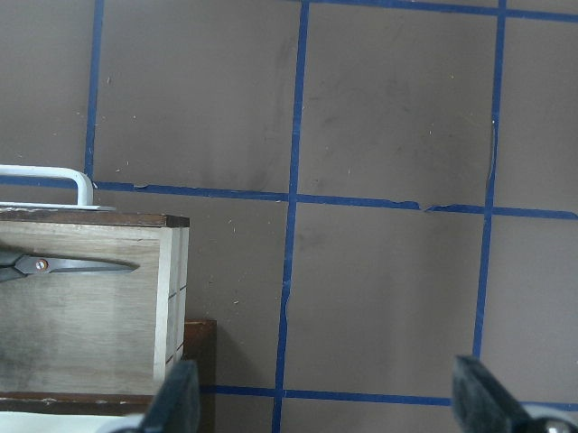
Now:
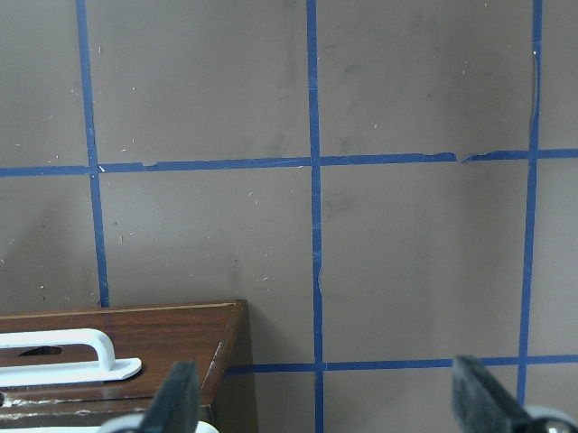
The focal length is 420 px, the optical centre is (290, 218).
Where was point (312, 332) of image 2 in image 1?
[275, 358]
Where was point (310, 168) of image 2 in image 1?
[287, 203]
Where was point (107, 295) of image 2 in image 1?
hidden
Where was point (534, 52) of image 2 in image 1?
[492, 121]
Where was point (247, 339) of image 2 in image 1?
[213, 360]
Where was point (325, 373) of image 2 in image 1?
[284, 399]
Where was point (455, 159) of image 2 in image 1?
[419, 208]
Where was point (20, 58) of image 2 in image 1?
[35, 79]
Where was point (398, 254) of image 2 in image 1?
[361, 291]
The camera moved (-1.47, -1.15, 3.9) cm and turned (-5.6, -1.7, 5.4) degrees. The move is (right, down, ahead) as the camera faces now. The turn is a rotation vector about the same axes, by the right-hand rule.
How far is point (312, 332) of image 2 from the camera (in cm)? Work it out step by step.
In image 1: (275, 358)
Lens distortion: small
Without the rotation = (275, 358) rotated by (5.6, 1.7, -5.4) degrees = (299, 314)
Disparity in y = 314 - 332 = -18 px
Pixels from centre = 314 - 218 = 96 px
Depth = (focal length · move down - pixels from centre · move ahead) / disparity = (420 · (-1.15) - 96 · 3.9) / (-18) = (-483 - 374.4) / (-18) = -857.4 / (-18) = 47.6 cm
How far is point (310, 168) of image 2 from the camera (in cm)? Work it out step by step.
In image 1: (287, 203)
Lens distortion: small
Without the rotation = (287, 203) rotated by (5.6, 1.7, -5.4) degrees = (296, 161)
Disparity in x = 296 - 310 = -14 px
Pixels from centre = 296 - 290 = 6 px
Depth = (focal length · move right - pixels from centre · move ahead) / disparity = (420 · (-1.47) - 6 · 3.9) / (-14) = (-617.4 - 23.4) / (-14) = -640.8 / (-14) = 45.8 cm
